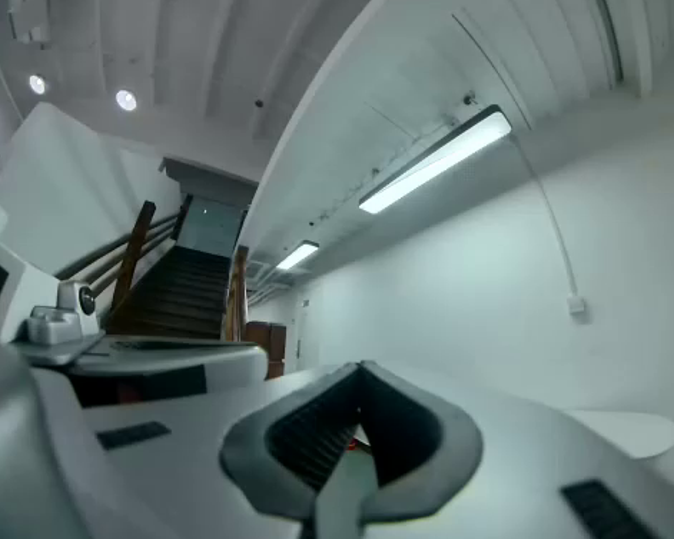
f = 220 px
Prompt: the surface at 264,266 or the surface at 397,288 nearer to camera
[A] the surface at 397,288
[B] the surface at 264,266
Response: [A] the surface at 397,288

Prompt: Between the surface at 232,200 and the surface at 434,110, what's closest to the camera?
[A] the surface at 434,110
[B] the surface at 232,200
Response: [A] the surface at 434,110

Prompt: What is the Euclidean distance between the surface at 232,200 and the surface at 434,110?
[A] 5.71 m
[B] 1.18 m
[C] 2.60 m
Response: [A] 5.71 m

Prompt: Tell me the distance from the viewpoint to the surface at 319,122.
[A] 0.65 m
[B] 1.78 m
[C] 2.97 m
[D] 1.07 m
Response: [D] 1.07 m

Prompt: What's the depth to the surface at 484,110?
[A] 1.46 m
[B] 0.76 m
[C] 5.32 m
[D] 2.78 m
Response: [B] 0.76 m

